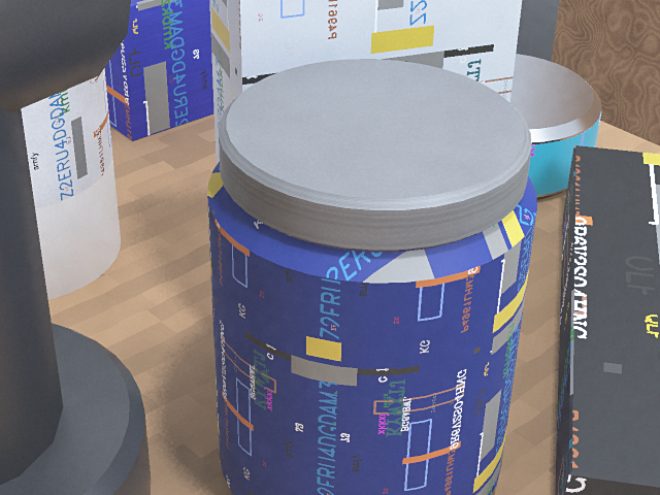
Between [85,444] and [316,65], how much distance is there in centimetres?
12.3

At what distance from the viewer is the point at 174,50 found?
527 millimetres

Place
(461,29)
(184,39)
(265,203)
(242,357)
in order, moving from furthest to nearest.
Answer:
1. (184,39)
2. (461,29)
3. (242,357)
4. (265,203)

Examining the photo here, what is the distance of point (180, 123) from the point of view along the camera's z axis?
548 mm

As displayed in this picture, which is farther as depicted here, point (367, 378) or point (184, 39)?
point (184, 39)

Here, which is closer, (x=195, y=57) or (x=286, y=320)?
(x=286, y=320)

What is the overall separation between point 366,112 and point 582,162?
176 millimetres

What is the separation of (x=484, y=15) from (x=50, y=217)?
171 mm

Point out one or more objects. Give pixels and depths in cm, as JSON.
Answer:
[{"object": "jar", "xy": [367, 279], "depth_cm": 27.5}]

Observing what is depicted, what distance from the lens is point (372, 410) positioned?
29.7 cm

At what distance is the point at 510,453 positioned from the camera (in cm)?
37.0

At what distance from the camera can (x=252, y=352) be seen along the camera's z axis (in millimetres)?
303

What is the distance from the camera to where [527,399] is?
15.40 inches

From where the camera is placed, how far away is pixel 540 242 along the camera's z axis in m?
0.47

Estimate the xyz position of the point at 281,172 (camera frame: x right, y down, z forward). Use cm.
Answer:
(-1.2, -1.8, 27.7)

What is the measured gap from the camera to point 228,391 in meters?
0.32

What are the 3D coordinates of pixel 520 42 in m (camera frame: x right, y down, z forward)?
(0.368, -0.395, 2.242)

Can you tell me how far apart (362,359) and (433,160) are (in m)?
0.05
